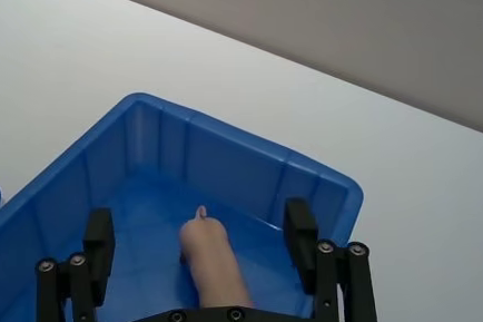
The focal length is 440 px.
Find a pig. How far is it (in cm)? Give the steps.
Position in the image: (206, 250)
Opposite edges: (190, 269), (233, 253)
Apparent span = sqrt((233 - 190)**2 + (269 - 253)**2) = 46 px
True span ~ 2.7 cm
Distance from the camera = focal length * true span / apparent span = 440 * 2.7 / 46 = 25.8 cm
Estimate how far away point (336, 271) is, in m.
0.143
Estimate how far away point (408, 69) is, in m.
0.438
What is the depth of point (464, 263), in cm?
31.3
